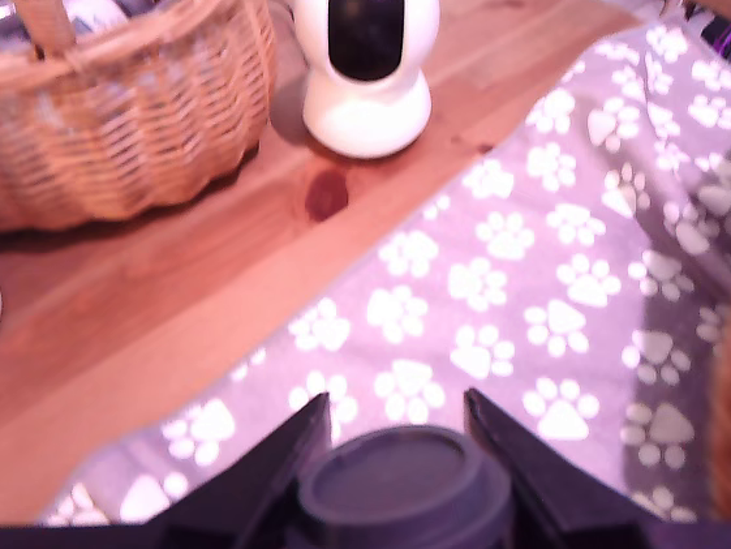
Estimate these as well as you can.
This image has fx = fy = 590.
The cloth at pixel (537, 288) and the wooden table at pixel (147, 314) are 205 millimeters apart.
The segment joining point (226, 316) and point (431, 244) has a length of 119 millimeters.
Point (464, 103) and point (121, 497) are 313 millimeters apart.
